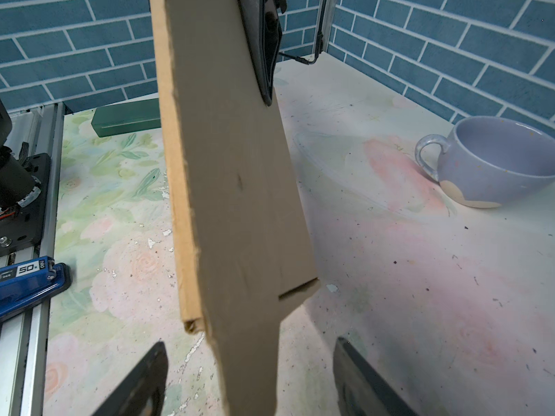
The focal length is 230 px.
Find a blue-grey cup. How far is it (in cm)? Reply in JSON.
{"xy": [501, 159], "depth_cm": 33.8}
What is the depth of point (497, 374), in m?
0.219
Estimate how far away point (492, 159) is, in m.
0.345
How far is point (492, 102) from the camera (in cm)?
42.1
